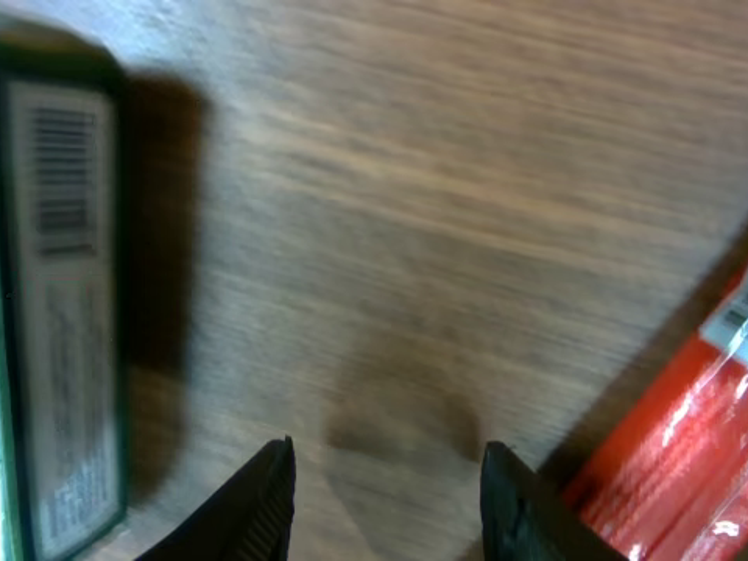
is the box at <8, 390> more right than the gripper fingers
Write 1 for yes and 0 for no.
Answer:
0
